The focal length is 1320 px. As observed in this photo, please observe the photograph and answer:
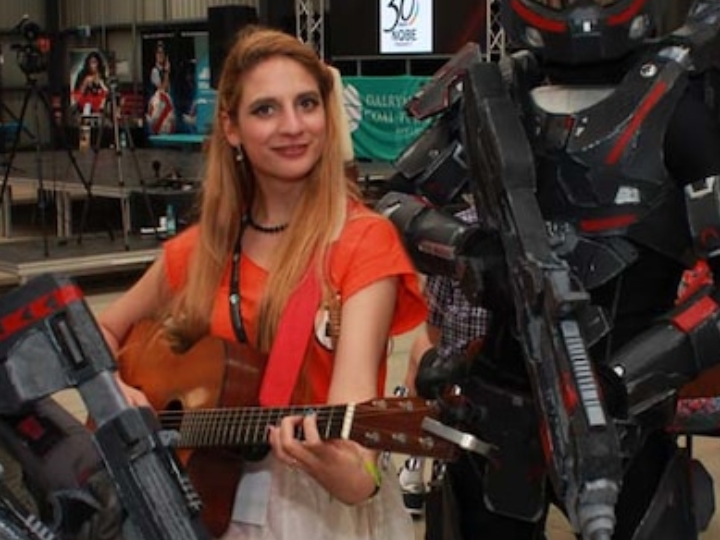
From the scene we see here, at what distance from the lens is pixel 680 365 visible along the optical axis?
2273 millimetres

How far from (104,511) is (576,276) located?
91 cm

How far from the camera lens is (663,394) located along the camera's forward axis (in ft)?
7.53

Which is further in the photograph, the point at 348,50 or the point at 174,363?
the point at 348,50

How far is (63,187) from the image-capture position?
1236cm

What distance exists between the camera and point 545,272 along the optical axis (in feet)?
7.22

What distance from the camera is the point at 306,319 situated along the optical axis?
236 cm

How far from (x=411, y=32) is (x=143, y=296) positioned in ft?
42.2

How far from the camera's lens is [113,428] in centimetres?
181

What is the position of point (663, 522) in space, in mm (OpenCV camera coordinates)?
(552, 459, 2362)

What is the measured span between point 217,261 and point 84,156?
1469 cm

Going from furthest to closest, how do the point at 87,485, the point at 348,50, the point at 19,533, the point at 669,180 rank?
the point at 348,50, the point at 669,180, the point at 87,485, the point at 19,533

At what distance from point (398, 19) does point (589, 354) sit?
527 inches

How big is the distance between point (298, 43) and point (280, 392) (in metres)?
0.67

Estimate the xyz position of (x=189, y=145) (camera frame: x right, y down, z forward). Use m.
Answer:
(-2.27, -1.66, 17.89)

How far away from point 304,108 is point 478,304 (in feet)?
1.63

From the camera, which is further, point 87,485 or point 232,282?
point 232,282

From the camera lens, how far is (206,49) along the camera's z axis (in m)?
17.4

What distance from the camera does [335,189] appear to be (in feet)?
8.04

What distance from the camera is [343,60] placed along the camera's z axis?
16.3 meters

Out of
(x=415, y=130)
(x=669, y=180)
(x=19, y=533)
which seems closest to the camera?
(x=19, y=533)

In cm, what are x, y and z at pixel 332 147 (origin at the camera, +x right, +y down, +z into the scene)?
(-5, -23, 247)

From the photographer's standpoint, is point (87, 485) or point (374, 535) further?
point (374, 535)
